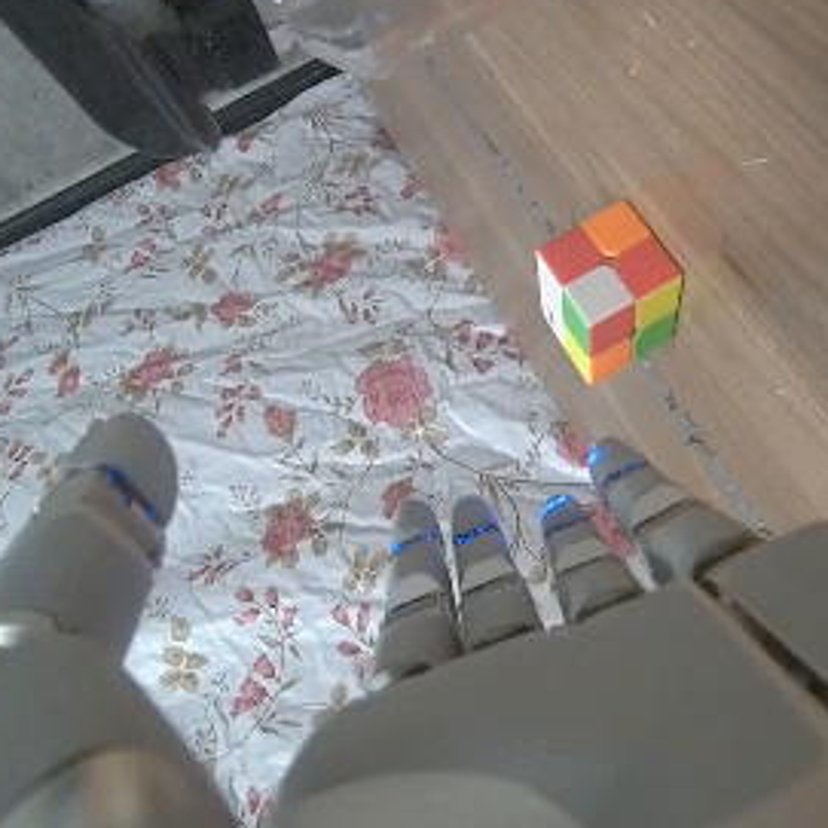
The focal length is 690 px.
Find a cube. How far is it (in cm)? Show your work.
Position in the image: (609, 273)
Endpoints: (573, 230), (649, 352)
Span in pixels = √((649 − 573)² + (352 − 230)²) = 144 px
Actual span ≈ 6.5 cm
Depth = focal length × actual span ÷ span in pixels = 690 × 6.5 ÷ 144 = 31.1 cm
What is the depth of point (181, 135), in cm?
23.4
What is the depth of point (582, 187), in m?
0.371
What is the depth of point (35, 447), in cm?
78.7
